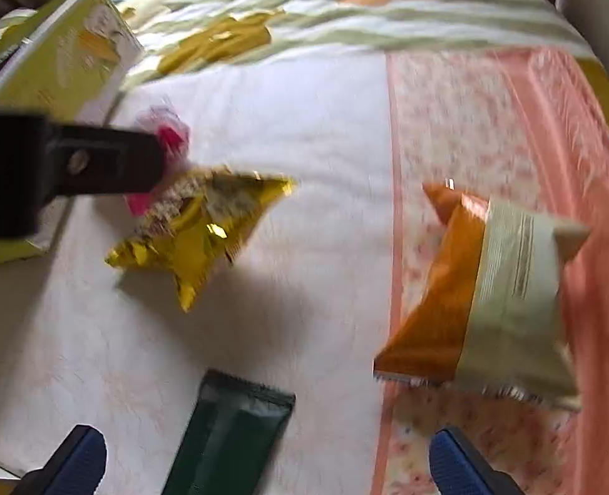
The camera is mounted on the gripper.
distance from the point at 305,267 to the point at 144,74 in cm?
Answer: Approx. 70.1 centimetres
Estimate how far from the lens the point at 459,293 is. Answer in cm.
Answer: Approx. 15.3 centimetres
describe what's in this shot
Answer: Several wrapped packets, including a gold one, a dark green one and an orange and beige one, lie on a white and pink patterned cloth with parts of a gripper in view.
How far does the camera sit from the green pack located at 227,467 in cm?
Answer: Approx. 16.6 centimetres
Please give distance of the point at 442,199 from the green pack located at 227,467. Answer in cm.
Answer: Approx. 17.6 centimetres
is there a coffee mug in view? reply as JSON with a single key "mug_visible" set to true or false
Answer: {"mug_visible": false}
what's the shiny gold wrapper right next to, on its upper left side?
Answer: a pink wrapped item
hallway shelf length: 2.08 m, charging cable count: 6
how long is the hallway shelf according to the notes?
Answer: 2.08 m
